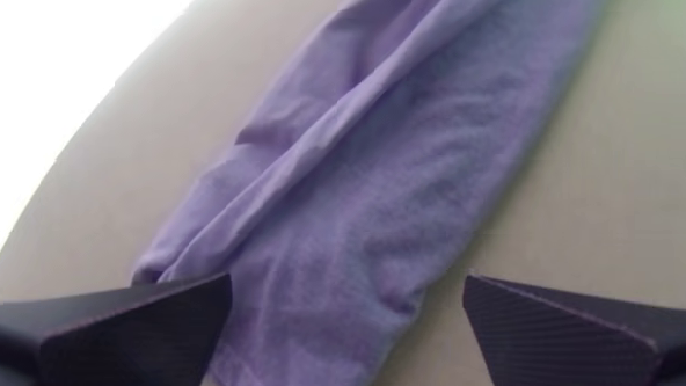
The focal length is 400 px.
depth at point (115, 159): 315 millimetres
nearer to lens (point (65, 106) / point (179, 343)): point (179, 343)
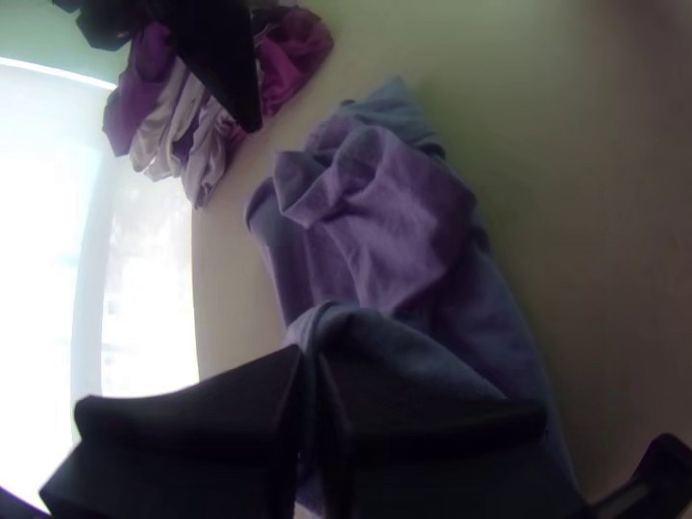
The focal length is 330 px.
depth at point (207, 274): 430 millimetres
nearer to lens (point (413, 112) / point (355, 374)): point (355, 374)
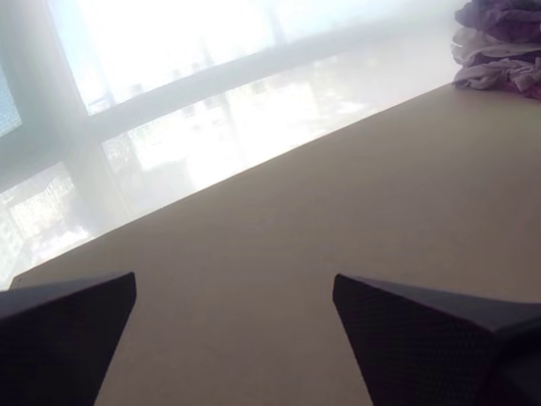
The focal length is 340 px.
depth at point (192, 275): 327 millimetres
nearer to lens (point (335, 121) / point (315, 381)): point (315, 381)
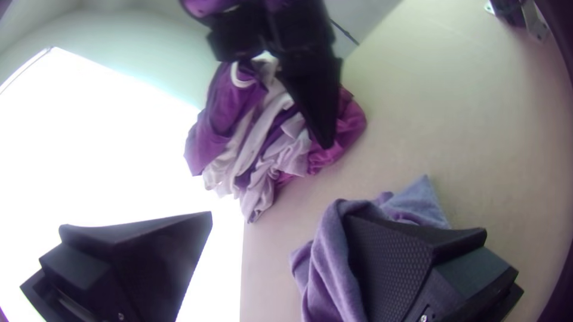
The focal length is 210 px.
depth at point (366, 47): 327 millimetres
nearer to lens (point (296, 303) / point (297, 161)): point (296, 303)
